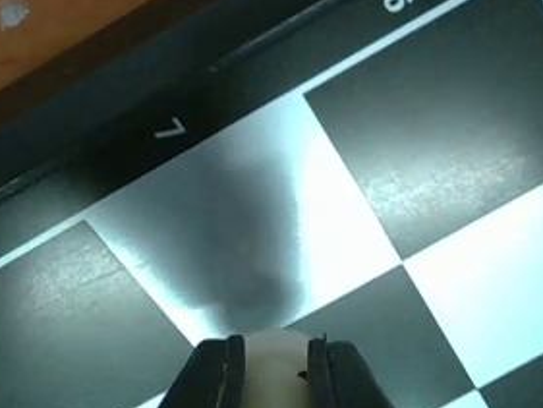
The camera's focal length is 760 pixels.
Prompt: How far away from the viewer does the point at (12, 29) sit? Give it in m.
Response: about 0.097 metres

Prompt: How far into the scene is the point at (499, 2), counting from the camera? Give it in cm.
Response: about 9.0 centimetres

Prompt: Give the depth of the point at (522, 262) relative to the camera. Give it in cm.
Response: about 11.4 centimetres

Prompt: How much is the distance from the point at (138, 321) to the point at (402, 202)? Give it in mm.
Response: about 40 millimetres

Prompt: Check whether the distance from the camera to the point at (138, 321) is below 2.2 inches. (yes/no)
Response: no

